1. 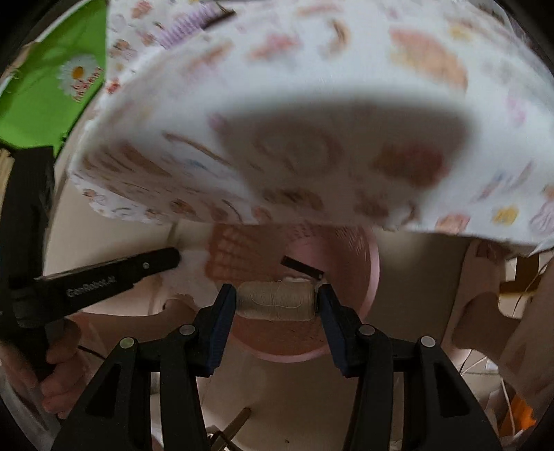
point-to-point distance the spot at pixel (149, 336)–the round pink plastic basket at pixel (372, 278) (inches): 16.8
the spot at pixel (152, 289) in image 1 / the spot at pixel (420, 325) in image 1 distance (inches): 28.0
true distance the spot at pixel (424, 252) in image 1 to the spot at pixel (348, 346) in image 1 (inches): 16.3
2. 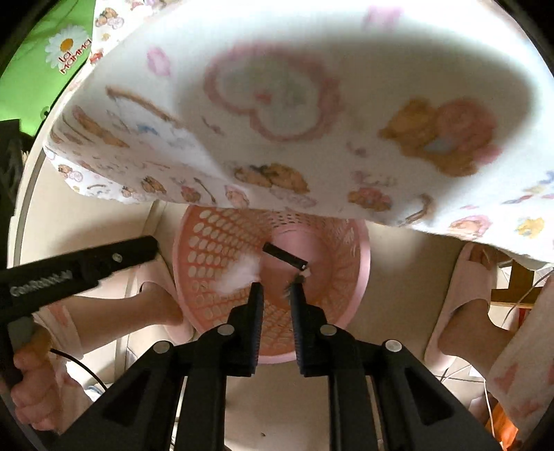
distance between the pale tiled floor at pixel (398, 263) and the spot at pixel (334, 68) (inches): 16.4
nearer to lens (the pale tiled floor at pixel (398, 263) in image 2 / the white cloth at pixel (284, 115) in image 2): white cloth
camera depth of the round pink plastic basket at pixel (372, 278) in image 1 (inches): 8.4
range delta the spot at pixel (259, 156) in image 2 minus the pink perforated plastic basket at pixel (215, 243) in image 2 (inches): -10.2
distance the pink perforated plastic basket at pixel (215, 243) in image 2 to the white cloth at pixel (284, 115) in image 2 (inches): 12.1
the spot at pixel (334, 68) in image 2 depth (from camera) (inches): 1.2
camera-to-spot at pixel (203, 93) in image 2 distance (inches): 1.8
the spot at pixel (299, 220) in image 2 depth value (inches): 16.4
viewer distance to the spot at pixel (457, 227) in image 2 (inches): 2.9
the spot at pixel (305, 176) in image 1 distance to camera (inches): 3.7
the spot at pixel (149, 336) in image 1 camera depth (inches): 13.7
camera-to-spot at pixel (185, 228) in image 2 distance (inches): 10.9
